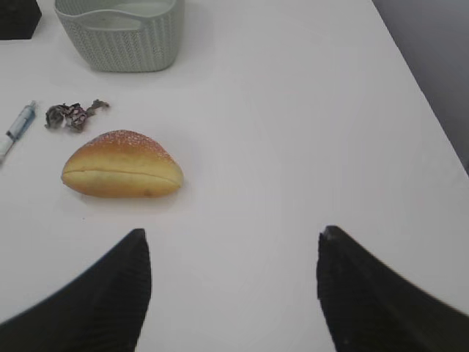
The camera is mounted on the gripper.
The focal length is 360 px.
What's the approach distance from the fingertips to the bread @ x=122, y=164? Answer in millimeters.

about 213 mm

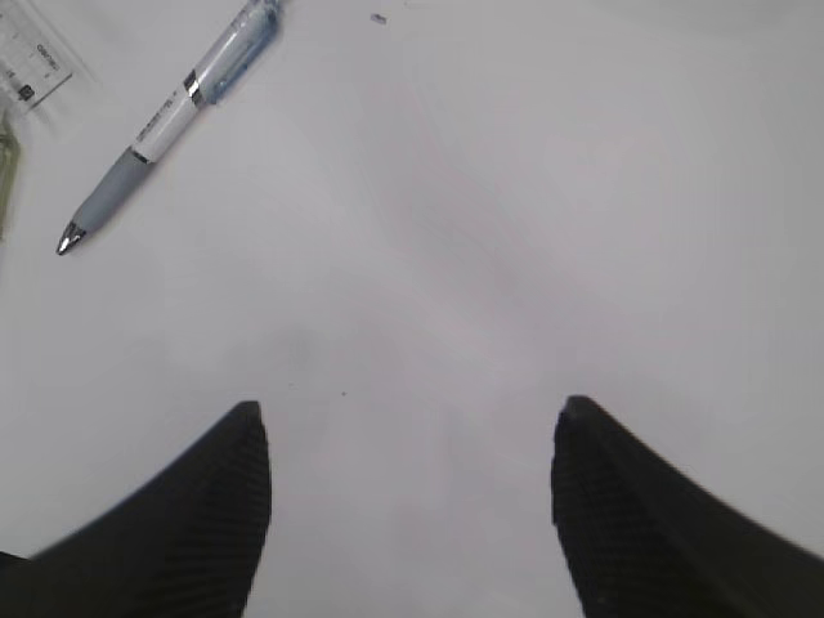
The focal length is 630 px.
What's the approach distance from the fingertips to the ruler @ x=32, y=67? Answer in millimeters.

about 180 mm

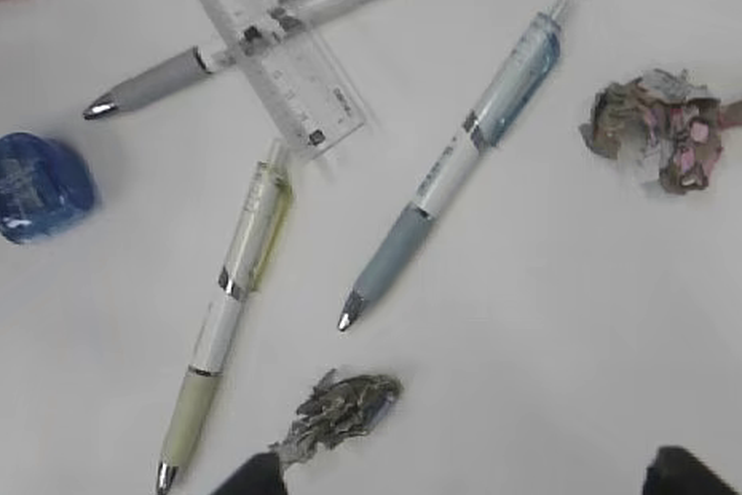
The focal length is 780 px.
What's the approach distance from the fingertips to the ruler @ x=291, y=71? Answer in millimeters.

about 218 mm

